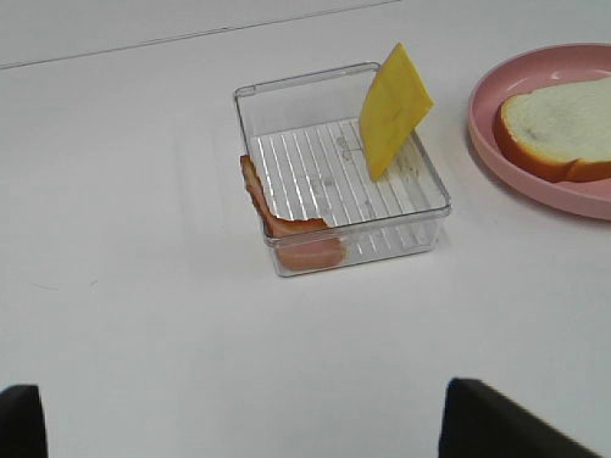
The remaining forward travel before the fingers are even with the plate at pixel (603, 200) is 12 in.
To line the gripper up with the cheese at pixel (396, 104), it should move 5 in right and 1 in up.
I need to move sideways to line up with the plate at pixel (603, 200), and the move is 10 in right.
